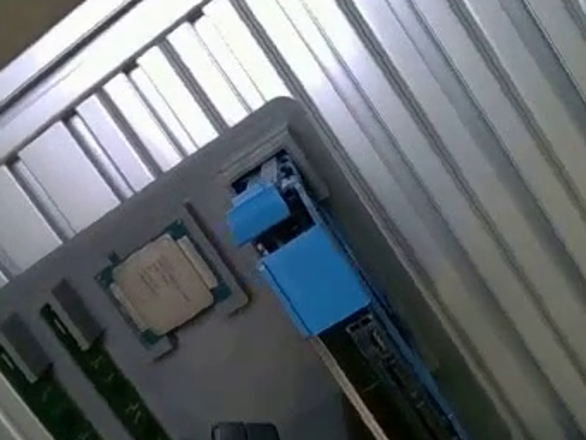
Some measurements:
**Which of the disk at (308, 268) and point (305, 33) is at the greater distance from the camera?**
point (305, 33)

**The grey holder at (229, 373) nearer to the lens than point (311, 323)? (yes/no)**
no

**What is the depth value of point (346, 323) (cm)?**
approx. 19.1 cm

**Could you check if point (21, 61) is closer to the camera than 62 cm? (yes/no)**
yes

